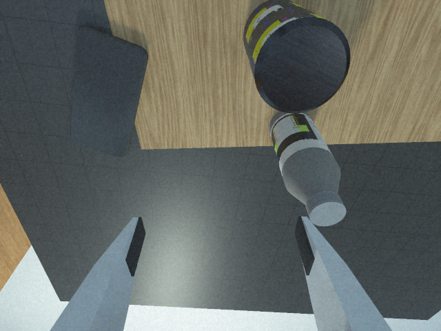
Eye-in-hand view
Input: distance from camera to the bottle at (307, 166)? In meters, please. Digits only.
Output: 0.243
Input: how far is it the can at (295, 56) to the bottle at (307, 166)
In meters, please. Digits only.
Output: 0.103
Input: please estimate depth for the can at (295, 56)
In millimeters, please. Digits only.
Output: 177
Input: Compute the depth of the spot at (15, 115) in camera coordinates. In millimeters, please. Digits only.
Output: 337
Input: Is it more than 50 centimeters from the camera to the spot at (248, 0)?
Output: nope
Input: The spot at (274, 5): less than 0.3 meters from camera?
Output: yep
